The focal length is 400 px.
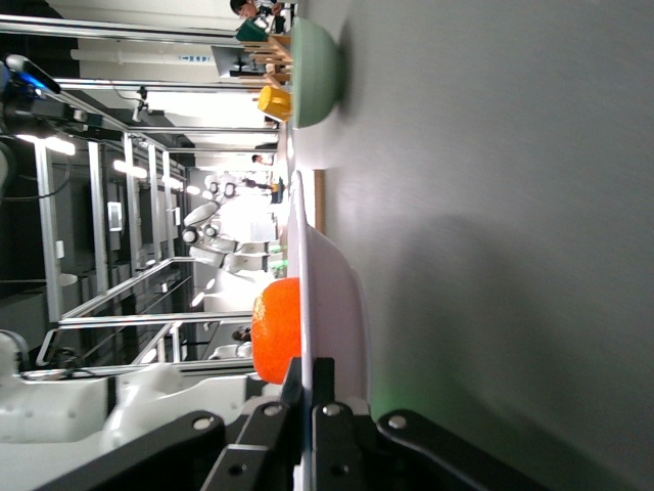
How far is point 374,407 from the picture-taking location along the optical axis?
0.35m

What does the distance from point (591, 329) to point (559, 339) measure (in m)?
0.01

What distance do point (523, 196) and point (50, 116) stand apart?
86.0cm

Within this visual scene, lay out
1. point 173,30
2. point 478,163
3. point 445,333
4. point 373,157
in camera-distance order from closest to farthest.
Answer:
1. point 478,163
2. point 445,333
3. point 373,157
4. point 173,30

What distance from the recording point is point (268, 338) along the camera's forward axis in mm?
230

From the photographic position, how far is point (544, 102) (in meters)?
0.13

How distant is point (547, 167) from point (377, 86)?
22.9 centimetres

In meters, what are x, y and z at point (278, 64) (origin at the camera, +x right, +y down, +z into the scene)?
(-0.137, -0.484, 1.048)

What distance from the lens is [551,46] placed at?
5.05 inches

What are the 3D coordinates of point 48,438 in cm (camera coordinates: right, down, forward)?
(-51.4, 34.9, 71.5)

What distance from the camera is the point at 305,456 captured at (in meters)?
0.13

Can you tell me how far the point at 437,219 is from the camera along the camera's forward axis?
21.8 centimetres

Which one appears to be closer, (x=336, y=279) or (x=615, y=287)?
(x=615, y=287)

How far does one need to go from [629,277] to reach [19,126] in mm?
944

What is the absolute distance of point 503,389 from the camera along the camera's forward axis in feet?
0.52

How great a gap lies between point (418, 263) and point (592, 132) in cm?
14.0

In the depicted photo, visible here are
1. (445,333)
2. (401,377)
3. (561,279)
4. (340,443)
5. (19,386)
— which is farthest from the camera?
(19,386)

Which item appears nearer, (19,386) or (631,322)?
(631,322)

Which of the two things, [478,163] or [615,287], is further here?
[478,163]

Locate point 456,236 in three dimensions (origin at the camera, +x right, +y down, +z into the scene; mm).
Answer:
(63, -5, 196)

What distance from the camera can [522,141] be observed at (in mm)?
144

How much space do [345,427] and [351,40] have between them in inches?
16.78

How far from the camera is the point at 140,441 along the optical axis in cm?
10.5
